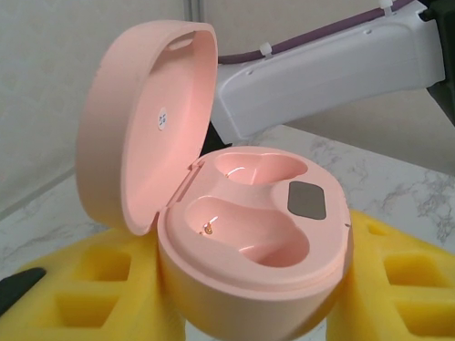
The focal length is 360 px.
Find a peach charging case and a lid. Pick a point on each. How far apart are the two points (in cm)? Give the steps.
Peach charging case: at (251, 222), depth ≈ 7.5 cm
Lid: at (146, 115), depth ≈ 7.6 cm
Difference in the image plane ≈ 3.2 cm
Depth difference = 7.6 - 7.5 = 0.1 cm
Distance = sqrt(difference in the image plane^2 + depth difference^2) = sqrt(3.2^2 + 0.1^2) = 3.2 cm
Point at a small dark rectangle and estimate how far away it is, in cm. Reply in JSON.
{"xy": [305, 202], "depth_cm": 7.9}
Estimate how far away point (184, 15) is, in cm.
85.2
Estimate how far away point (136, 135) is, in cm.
7.3
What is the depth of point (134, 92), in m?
0.053
